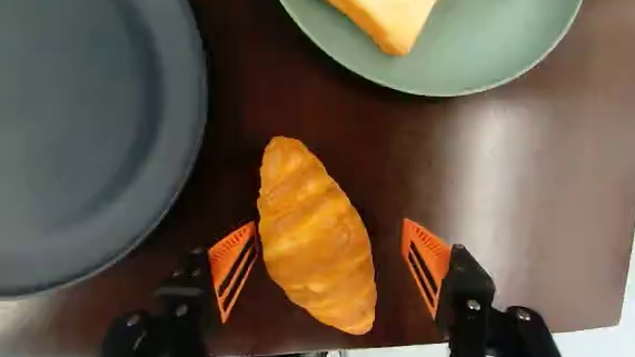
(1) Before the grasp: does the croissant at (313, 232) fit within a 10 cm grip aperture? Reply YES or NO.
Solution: YES
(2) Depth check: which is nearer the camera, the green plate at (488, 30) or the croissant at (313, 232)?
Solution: croissant
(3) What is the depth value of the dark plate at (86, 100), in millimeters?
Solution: 160
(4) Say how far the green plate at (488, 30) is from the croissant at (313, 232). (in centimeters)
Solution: 19.7
